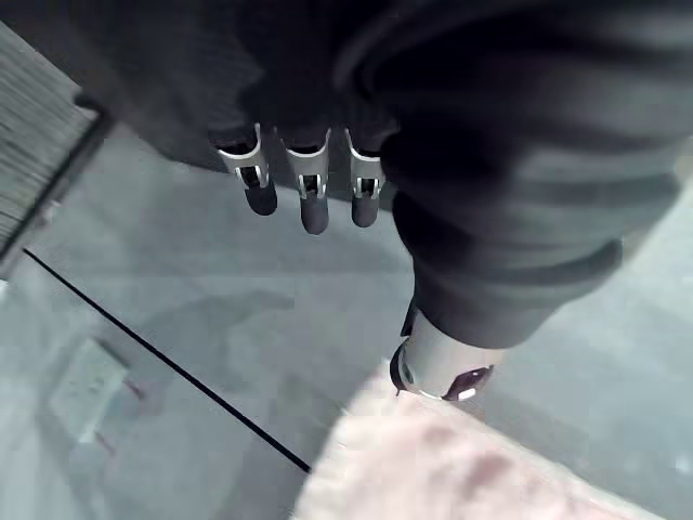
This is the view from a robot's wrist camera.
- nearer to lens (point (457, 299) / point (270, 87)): point (457, 299)
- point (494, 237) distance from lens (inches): 2.6
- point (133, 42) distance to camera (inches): 3.3
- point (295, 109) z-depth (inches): 4.2
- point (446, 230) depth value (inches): 2.9
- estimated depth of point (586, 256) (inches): 2.5
